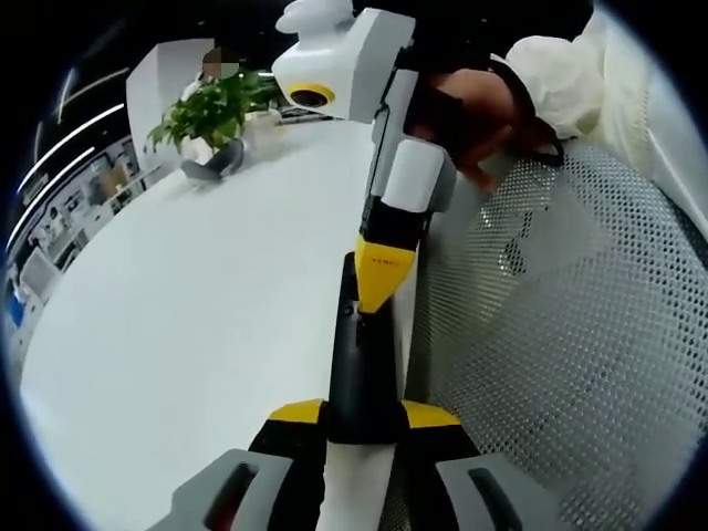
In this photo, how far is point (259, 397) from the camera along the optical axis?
126mm

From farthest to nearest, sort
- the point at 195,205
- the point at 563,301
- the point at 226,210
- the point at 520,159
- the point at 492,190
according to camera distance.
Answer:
the point at 195,205, the point at 226,210, the point at 492,190, the point at 520,159, the point at 563,301

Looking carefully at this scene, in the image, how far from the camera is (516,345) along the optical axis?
0.103m

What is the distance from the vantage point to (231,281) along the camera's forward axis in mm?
201

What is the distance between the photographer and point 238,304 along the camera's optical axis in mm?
180

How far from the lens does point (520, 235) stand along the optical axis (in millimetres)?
122

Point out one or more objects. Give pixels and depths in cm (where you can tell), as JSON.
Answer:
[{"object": "white mesh chair", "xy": [575, 332]}, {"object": "long black remote control", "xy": [360, 360], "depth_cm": 12.5}, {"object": "potted green plant", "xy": [211, 112], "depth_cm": 36.8}, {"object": "white table", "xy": [200, 299], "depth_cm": 18.4}]

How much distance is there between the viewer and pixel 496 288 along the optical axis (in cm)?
13.2

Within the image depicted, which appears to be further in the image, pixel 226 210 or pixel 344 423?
pixel 226 210

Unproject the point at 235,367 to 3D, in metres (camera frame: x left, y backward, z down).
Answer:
(0.093, -0.140, 0.059)

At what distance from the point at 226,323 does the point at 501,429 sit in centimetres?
20.6

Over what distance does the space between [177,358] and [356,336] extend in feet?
0.503

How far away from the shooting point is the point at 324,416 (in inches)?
3.61

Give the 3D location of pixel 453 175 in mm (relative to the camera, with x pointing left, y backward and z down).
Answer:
(-42, -100, -53)

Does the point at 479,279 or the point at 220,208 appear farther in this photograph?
the point at 220,208

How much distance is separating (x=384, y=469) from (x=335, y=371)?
0.210 ft

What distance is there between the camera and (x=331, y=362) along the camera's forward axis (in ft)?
0.478

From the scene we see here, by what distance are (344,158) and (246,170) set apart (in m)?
0.242
